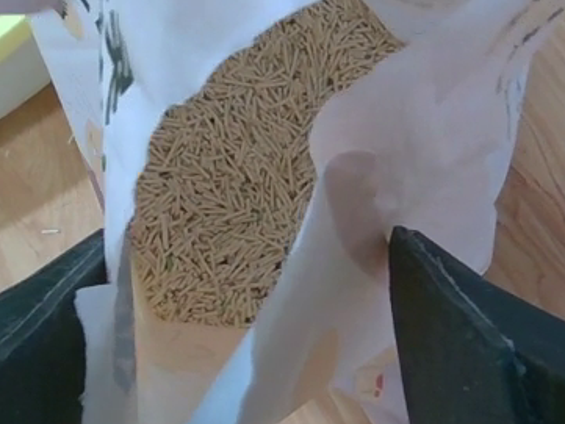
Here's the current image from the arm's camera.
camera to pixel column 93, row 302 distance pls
approximately 0.120 m

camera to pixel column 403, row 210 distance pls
approximately 0.153 m

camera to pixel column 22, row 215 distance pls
approximately 0.342 m

